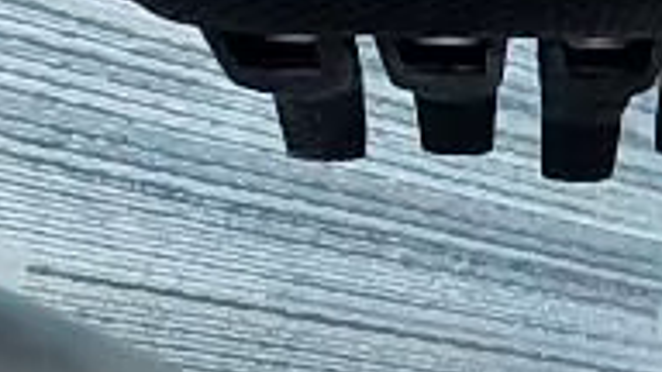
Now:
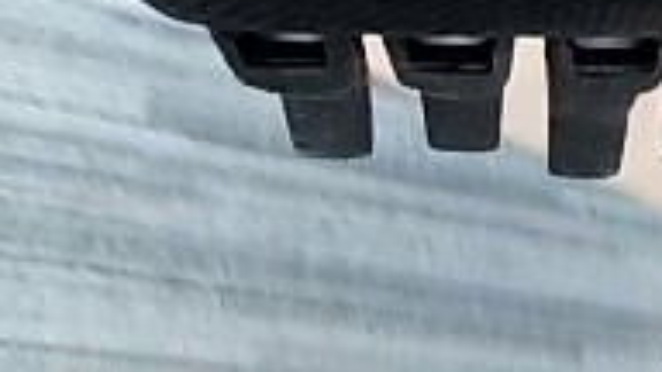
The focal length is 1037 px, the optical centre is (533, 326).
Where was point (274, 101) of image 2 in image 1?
out of view
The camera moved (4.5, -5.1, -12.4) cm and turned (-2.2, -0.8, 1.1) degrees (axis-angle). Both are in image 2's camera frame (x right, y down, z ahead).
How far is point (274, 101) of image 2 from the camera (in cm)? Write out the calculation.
Match in image 1: out of view, so can't triangulate
Estimated depth ~ 63.2 cm
